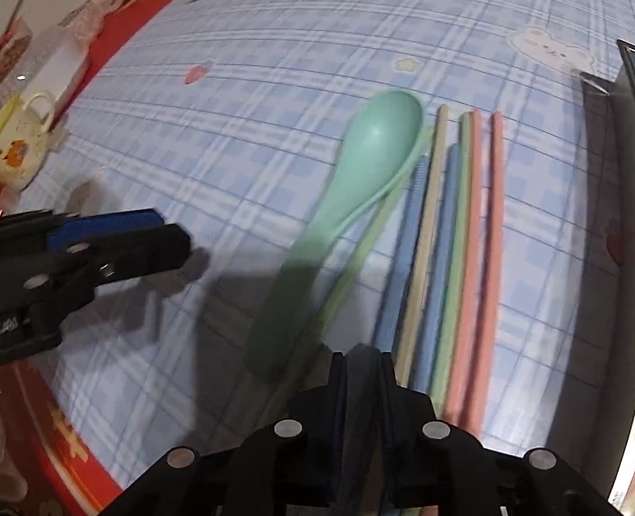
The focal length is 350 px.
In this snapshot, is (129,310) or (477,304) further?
(129,310)

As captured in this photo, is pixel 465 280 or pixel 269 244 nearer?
pixel 465 280

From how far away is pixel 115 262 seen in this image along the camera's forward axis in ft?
0.370

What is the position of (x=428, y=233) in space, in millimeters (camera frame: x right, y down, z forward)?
(48, -11, 147)

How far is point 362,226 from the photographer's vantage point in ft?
0.523

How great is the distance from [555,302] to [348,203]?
104mm

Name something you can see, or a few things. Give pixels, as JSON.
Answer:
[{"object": "yellow-rimmed mug", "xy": [15, 150]}]

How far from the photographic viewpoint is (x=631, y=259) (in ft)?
0.338

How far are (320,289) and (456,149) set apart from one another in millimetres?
97

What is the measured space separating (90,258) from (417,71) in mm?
199

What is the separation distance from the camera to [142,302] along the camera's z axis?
0.182 m

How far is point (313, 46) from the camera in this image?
0.226 m

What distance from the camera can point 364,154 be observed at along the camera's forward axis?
0.546 feet

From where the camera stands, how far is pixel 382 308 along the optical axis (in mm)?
142

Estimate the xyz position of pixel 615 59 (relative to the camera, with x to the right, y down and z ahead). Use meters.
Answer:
(0.211, -0.153, 0.154)

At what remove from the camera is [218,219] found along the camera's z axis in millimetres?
185

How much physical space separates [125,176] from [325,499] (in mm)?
250
